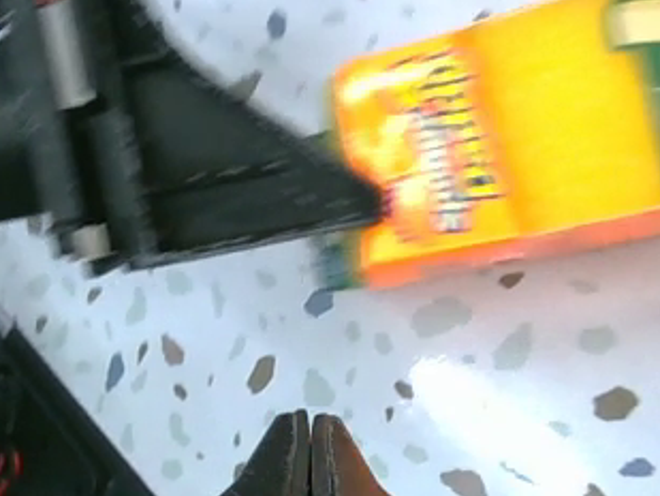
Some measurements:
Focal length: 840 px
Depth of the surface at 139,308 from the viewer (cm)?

45.2cm

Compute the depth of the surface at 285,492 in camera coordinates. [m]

0.102m

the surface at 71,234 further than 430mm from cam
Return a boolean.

false

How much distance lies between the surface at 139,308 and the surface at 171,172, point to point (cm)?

20.3cm

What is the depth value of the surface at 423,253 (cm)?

26.9cm

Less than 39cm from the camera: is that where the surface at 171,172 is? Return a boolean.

true

